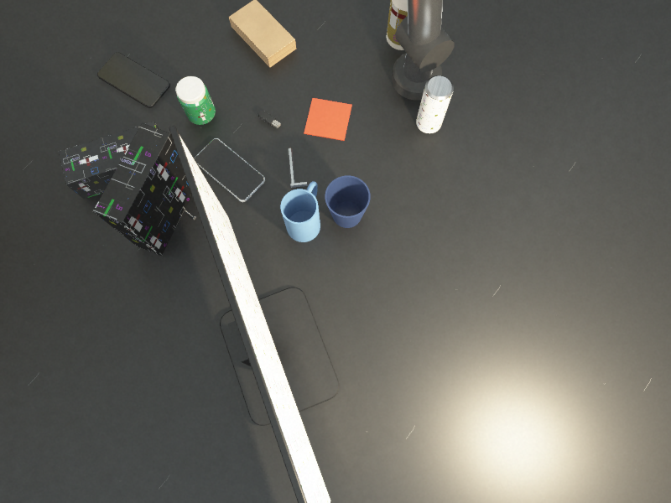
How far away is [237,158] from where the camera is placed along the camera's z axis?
3.590 feet

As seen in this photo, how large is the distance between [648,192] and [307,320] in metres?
0.729

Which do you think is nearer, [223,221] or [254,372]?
[254,372]

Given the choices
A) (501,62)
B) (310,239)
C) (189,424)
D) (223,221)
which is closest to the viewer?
(223,221)

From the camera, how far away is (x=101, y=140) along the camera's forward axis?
1037 mm

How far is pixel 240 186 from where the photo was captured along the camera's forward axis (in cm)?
107.6

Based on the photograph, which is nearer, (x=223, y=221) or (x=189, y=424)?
(x=223, y=221)

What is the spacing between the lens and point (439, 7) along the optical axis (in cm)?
90.0

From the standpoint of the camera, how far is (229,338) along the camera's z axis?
0.989 metres

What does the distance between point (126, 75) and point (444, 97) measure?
0.681 m

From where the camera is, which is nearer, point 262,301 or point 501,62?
point 262,301

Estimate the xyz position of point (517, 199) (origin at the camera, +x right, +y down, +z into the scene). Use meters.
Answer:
(0.364, -0.103, 1.070)

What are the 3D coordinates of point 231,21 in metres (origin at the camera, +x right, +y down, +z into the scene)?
(-0.226, -0.503, 1.165)

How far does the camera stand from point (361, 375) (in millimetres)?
976

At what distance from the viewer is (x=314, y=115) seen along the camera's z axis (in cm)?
112.7

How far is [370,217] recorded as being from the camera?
3.488ft

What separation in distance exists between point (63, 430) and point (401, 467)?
23.83 inches

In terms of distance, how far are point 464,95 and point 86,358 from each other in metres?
0.920

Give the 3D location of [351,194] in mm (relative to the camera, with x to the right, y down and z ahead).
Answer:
(30, -112, 1041)

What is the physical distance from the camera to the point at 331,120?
3.684 ft

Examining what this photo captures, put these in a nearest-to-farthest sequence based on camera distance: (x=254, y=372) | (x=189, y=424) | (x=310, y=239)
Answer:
(x=254, y=372)
(x=189, y=424)
(x=310, y=239)

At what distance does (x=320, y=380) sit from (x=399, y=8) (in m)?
0.737

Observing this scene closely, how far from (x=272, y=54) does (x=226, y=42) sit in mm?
128
